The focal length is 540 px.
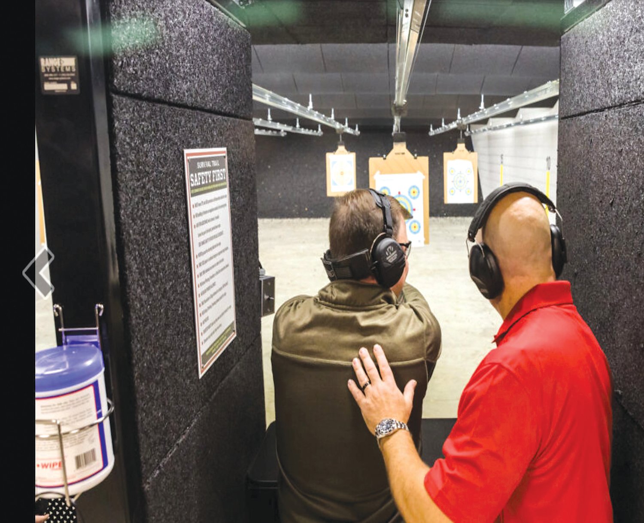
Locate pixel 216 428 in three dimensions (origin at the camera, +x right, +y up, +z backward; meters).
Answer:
(-0.29, -0.45, -1.47)

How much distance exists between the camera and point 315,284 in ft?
20.1

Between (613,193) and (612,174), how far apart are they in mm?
43

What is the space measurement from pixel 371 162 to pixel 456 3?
1.76m

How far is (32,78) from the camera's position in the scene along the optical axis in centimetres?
62

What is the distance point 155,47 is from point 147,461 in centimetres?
79

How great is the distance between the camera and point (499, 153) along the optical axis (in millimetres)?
10750

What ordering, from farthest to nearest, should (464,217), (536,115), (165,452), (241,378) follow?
1. (464,217)
2. (536,115)
3. (241,378)
4. (165,452)

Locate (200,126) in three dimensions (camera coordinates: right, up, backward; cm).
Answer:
(-29, 33, -131)

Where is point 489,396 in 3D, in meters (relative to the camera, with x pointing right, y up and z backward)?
(0.31, -0.25, -1.01)

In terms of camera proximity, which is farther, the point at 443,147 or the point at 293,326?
the point at 443,147

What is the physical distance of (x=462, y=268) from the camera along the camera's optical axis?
6797mm

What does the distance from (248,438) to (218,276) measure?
72 centimetres

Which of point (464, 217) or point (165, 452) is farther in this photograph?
point (464, 217)

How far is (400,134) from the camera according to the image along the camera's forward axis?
18.5ft

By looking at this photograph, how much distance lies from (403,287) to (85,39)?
1314 mm

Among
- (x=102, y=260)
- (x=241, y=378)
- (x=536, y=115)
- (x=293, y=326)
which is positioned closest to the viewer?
(x=102, y=260)

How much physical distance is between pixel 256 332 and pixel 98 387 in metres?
1.14

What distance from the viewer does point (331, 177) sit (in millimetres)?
10812

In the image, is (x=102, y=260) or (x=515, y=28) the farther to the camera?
(x=515, y=28)

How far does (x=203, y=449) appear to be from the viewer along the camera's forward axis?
4.43ft

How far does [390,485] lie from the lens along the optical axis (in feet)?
3.92

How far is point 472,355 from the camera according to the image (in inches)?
157
